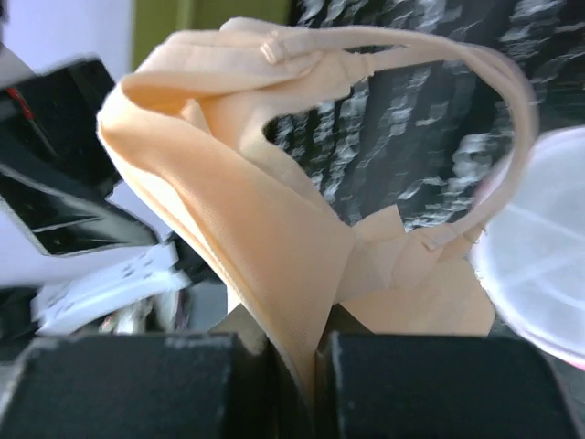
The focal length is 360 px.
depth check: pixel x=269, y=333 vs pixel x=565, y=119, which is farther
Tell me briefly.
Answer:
Looks like pixel x=565, y=119.
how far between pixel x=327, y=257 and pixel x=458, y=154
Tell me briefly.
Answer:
Around 27 cm.
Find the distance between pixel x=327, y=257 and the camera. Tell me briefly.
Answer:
10 cm, roughly.
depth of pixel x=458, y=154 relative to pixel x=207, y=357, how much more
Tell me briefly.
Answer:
Pixel x=458, y=154 is farther by 29 cm.
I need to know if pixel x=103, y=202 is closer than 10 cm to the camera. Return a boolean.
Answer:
False
